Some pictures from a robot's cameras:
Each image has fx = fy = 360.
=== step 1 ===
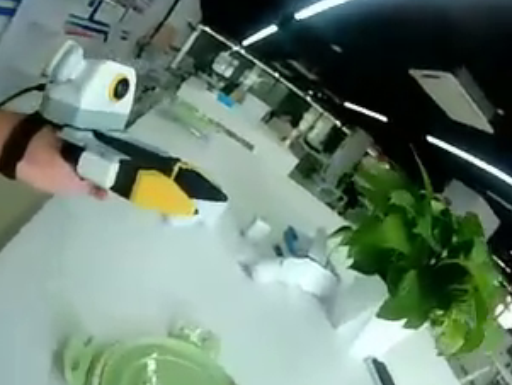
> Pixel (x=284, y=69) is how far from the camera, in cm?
645.0 centimetres
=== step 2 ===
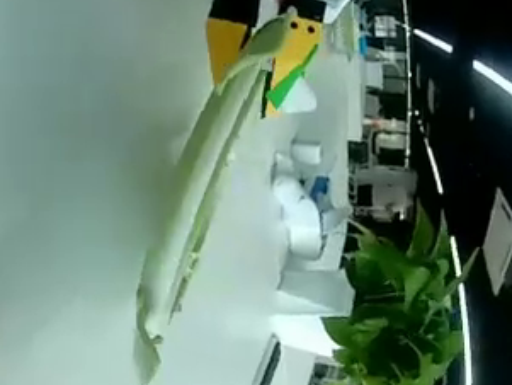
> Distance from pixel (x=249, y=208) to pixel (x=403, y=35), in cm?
675.8 centimetres
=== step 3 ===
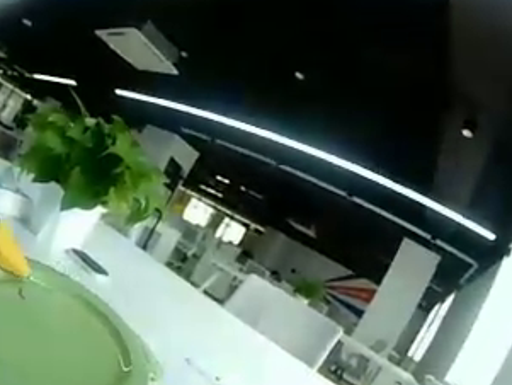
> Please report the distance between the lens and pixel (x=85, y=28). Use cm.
417.5 centimetres
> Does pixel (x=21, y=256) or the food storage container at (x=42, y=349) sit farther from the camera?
pixel (x=21, y=256)
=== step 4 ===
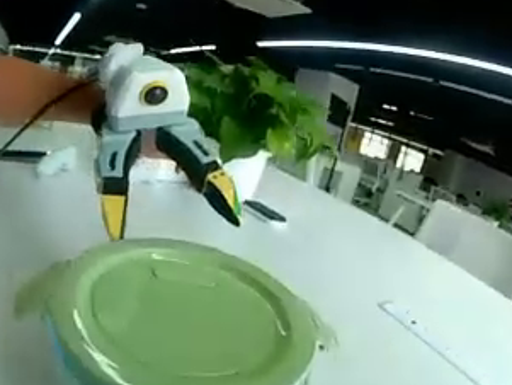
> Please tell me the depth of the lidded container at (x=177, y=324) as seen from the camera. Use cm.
18.9 centimetres
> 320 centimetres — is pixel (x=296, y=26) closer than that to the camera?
nope
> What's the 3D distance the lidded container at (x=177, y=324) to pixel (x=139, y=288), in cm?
4.0 centimetres
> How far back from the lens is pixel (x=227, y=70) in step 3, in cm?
392.4 centimetres
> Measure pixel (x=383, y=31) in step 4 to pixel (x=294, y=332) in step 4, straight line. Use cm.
455.3 centimetres
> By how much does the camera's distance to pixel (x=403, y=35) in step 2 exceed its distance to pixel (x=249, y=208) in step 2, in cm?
539.3 centimetres
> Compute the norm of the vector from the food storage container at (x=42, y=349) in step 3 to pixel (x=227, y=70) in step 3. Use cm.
402.3 centimetres
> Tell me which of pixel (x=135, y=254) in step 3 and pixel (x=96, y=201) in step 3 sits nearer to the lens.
pixel (x=96, y=201) in step 3
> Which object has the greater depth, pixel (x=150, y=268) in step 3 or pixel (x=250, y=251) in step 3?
pixel (x=250, y=251) in step 3
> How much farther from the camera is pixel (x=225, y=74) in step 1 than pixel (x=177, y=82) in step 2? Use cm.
636.2 centimetres
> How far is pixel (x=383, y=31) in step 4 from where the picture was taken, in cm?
393.5 centimetres
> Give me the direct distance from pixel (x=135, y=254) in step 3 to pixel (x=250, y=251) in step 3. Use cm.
438.1 centimetres
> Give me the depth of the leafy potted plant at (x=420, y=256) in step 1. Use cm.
49.7 centimetres
